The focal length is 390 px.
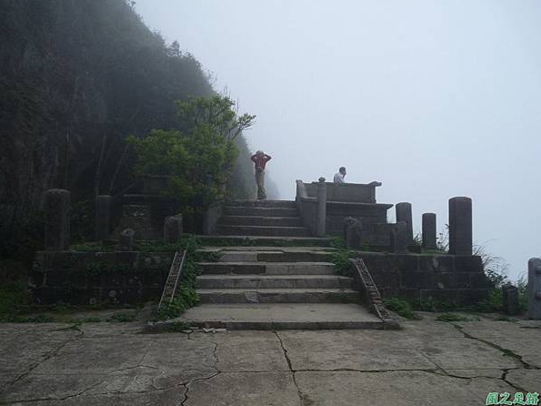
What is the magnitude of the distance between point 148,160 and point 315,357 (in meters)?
7.08

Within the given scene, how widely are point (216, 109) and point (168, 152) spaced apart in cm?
271

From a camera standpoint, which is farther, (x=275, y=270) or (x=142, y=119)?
(x=142, y=119)

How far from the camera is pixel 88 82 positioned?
15383 millimetres

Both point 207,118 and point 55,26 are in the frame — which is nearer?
point 207,118

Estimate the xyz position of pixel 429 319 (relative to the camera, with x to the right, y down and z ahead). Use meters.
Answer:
(2.57, 1.87, 6.31)

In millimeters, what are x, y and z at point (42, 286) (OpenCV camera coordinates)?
(-3885, 1416, 6665)

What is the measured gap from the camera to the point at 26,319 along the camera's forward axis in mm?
5774

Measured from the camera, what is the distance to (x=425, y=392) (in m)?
3.24

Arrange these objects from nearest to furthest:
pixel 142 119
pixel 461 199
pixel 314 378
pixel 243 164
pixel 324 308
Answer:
pixel 314 378 < pixel 324 308 < pixel 461 199 < pixel 142 119 < pixel 243 164

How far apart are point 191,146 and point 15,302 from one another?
15.3 ft

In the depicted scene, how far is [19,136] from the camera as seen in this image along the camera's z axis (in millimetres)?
11164

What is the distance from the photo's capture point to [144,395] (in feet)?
10.2

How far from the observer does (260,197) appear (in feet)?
43.5

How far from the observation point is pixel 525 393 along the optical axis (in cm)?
323

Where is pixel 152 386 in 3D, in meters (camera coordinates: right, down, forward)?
(-0.99, 1.54, 3.28)

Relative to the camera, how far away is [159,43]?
20.0 meters

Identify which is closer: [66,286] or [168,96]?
[66,286]

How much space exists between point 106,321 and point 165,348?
5.91 feet

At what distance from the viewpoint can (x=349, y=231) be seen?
826 centimetres

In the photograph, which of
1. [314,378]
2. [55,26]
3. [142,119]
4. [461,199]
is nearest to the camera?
[314,378]

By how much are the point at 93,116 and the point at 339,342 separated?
561 inches

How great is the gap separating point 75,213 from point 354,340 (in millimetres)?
10084
